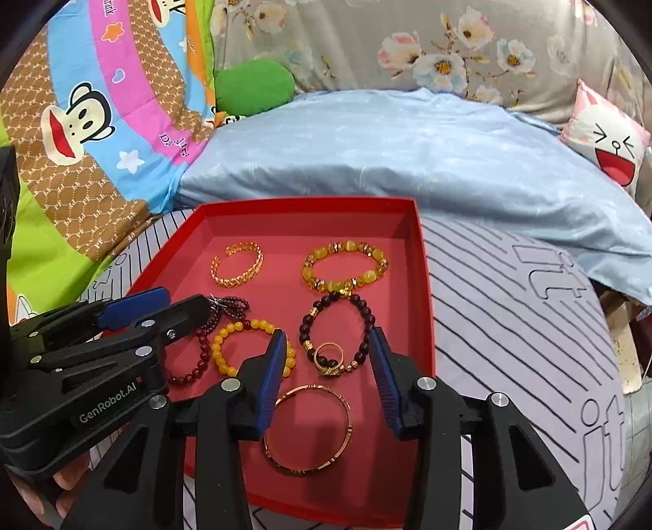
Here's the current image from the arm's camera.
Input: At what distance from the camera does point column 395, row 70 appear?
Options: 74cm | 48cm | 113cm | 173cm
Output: 74cm
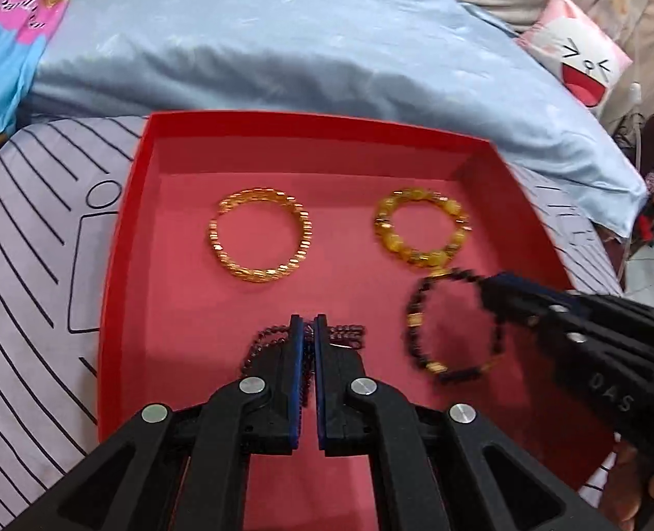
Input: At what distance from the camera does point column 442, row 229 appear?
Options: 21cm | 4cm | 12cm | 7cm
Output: 21cm
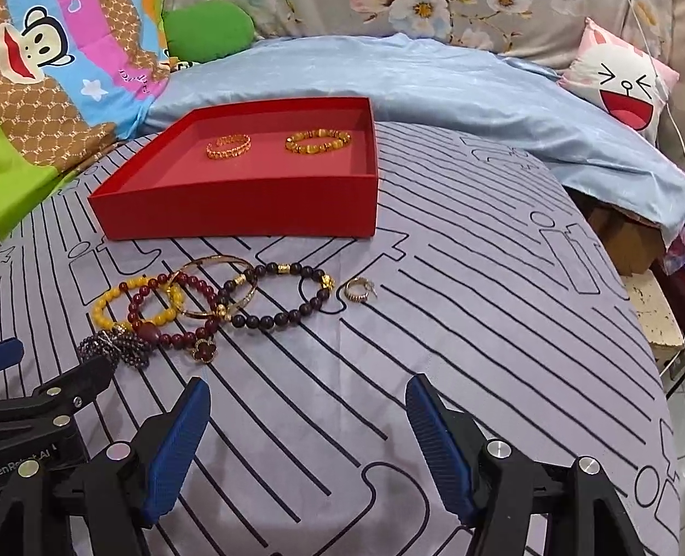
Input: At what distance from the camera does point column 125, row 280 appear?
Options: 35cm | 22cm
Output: 22cm
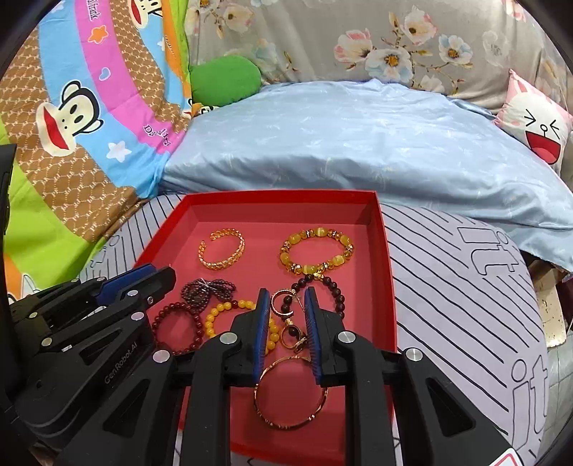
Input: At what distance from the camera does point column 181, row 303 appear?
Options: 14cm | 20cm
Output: 20cm
